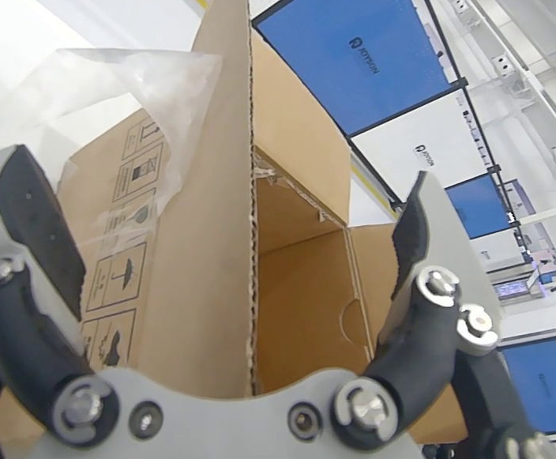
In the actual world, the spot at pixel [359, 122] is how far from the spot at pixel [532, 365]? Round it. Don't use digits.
three hundred ninety-three centimetres
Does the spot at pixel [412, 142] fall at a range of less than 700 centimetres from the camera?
yes
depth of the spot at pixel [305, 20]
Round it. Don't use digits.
two hundred thirty-seven centimetres
